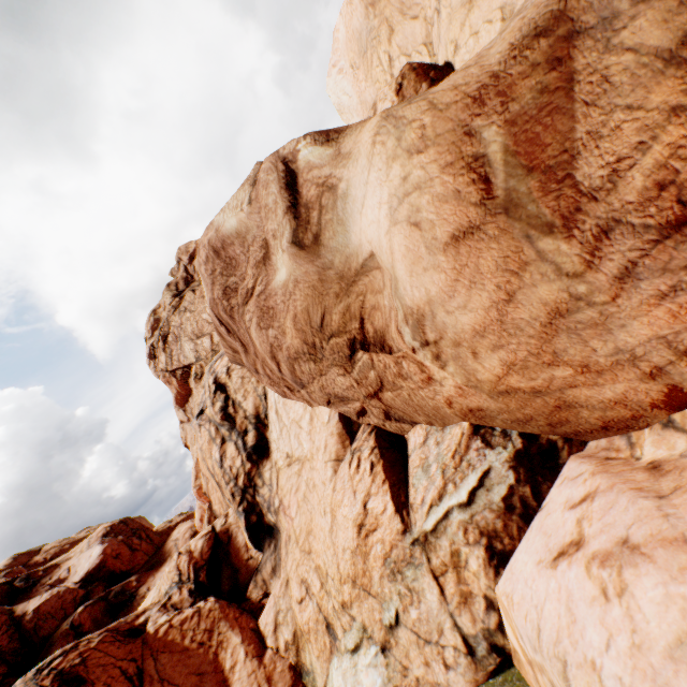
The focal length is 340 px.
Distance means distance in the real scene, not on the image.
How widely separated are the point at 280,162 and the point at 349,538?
394 inches

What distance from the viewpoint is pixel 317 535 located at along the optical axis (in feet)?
33.5

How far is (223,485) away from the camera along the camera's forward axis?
1523 centimetres

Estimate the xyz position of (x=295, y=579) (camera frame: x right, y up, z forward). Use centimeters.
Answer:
(-147, -724, 1055)

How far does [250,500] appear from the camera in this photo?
13852 mm

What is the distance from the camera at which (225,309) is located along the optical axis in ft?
42.9

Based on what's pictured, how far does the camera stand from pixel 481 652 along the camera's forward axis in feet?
20.3

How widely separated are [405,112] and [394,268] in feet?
9.01

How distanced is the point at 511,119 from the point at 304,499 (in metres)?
11.3

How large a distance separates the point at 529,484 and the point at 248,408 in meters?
11.6

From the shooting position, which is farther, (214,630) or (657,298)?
(214,630)

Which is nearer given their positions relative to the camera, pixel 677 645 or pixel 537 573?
pixel 677 645

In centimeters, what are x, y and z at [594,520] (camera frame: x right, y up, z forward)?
(369, -260, 505)

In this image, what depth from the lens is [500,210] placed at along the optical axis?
5.13 metres

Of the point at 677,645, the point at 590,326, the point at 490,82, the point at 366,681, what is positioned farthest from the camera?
the point at 366,681

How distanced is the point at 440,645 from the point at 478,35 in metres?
13.9

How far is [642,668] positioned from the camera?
342cm

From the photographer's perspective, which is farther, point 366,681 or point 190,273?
point 190,273

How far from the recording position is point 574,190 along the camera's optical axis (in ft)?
16.2

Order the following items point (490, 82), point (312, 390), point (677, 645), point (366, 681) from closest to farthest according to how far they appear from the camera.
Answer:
point (677, 645)
point (490, 82)
point (366, 681)
point (312, 390)

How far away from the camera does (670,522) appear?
3.96 metres

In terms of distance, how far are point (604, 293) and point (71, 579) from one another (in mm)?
61857

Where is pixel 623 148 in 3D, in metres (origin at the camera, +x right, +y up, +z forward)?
(3.84, 2.67, 4.71)
